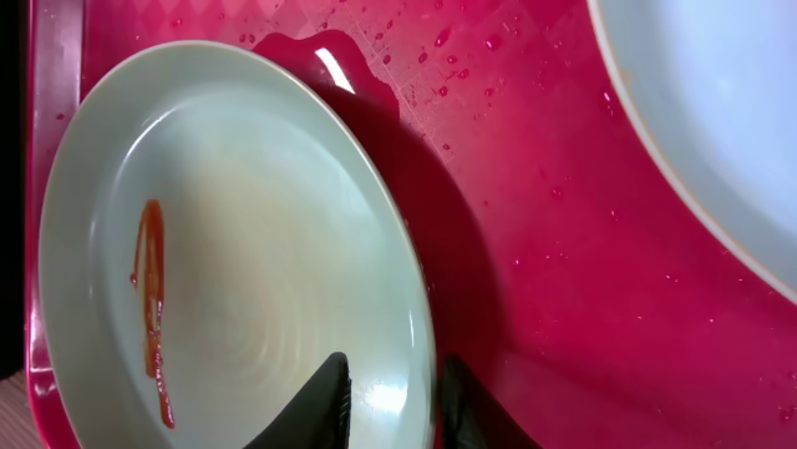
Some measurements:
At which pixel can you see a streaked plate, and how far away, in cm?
(238,251), 14 cm
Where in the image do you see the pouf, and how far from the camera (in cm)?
I don't see any pouf in this image.
